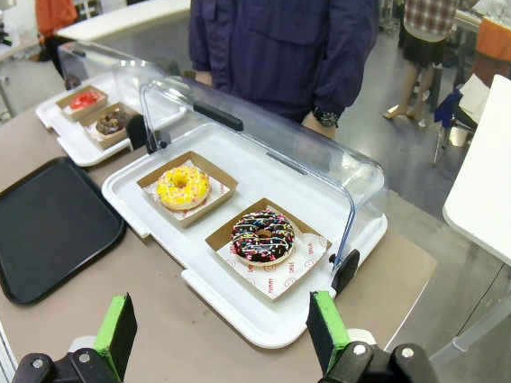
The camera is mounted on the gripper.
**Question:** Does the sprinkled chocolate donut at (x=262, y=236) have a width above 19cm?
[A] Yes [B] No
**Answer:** [B]

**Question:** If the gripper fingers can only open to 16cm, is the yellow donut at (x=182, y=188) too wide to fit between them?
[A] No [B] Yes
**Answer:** [A]

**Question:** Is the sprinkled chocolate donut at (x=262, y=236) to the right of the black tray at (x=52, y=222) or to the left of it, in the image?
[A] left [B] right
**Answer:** [B]

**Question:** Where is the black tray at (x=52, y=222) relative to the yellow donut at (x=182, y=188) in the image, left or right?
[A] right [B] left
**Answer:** [B]

